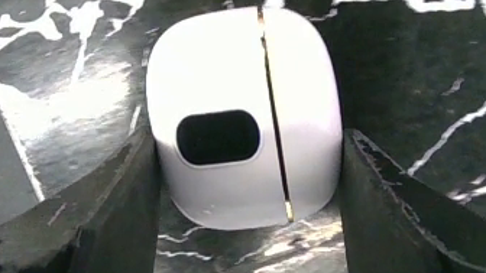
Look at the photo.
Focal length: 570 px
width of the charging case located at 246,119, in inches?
1.7 inches
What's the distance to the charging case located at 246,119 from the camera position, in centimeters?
12.4 centimeters
